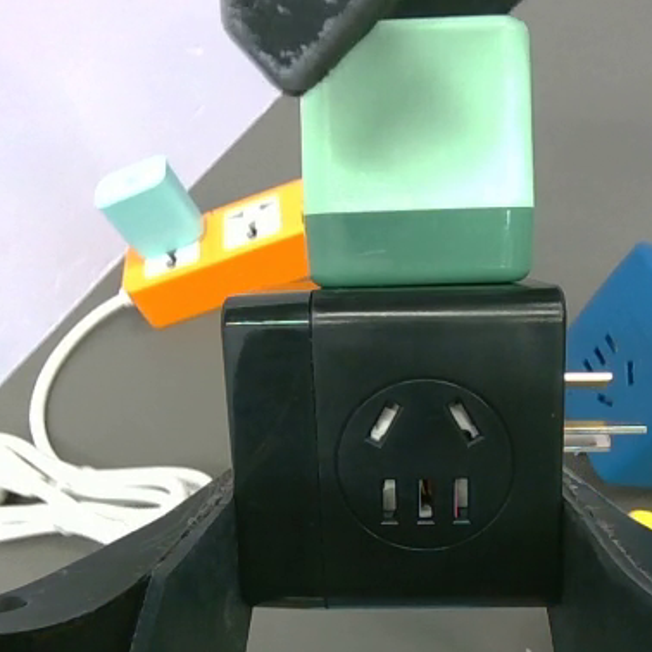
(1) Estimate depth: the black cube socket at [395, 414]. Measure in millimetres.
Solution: Maybe 117 mm.
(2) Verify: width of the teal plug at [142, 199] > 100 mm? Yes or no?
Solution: No
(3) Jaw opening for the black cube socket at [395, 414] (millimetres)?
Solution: I'd estimate 58 mm.
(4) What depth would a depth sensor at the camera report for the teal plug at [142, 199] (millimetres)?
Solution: That's 360 mm.
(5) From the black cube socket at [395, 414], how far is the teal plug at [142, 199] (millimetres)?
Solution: ~299 mm
